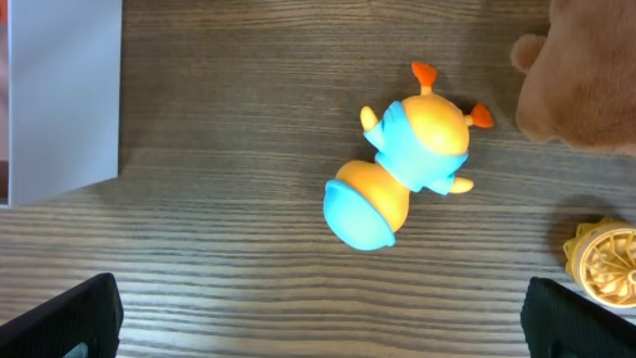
Input: Do the jaws appear to the right of the small yellow ridged disc? Return a boolean.
Output: false
Input: Horizontally in the photo, is the path from the blue-orange toy to the small yellow ridged disc to the right or to the left?
Output: right
Input: Determine if the blue-orange toy sits right or left of the brown plush bear in the picture.
Output: left
Input: Would a 8 cm advance along the gripper axis leave the fingertips short of the level of the small yellow ridged disc? Return a boolean.
Output: true
